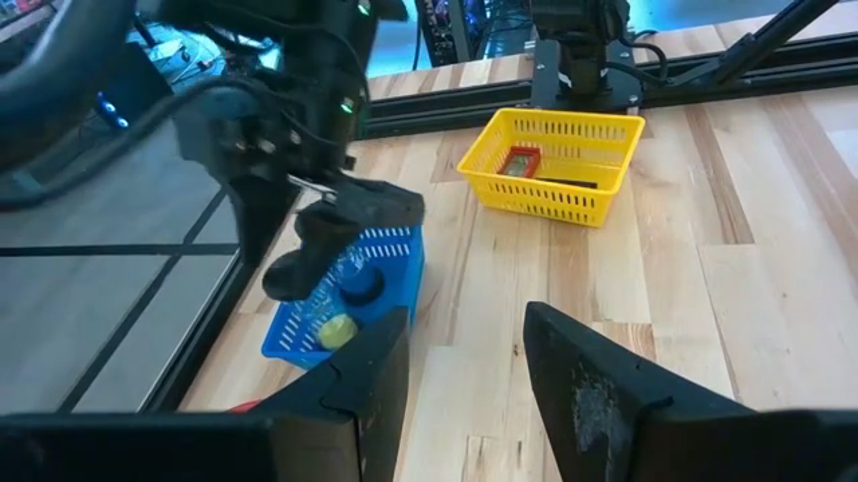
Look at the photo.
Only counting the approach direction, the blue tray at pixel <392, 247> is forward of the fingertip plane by 315 millimetres.
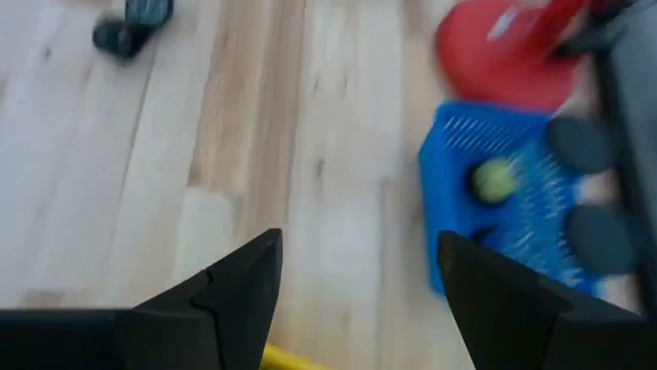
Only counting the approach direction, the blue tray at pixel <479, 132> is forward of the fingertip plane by 181 millimetres.
